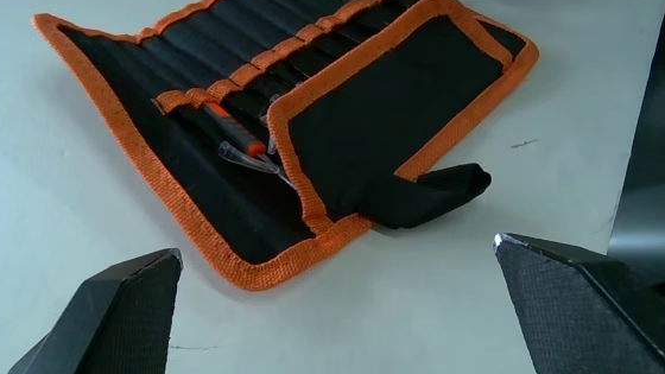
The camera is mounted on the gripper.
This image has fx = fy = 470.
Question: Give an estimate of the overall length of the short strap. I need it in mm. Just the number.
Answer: 51

